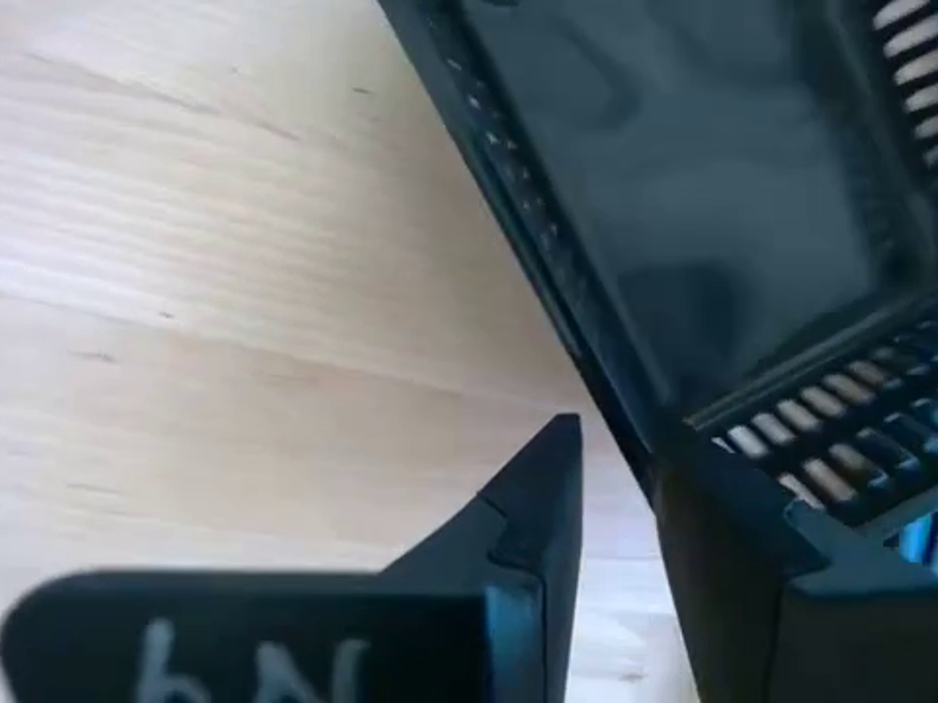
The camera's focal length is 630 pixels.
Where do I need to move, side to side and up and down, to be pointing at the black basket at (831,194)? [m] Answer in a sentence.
The planar move that aligns the end effector with the black basket is 0.062 meters to the right and 0.036 meters up.
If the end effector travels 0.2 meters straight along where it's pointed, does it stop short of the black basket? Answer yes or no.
No.
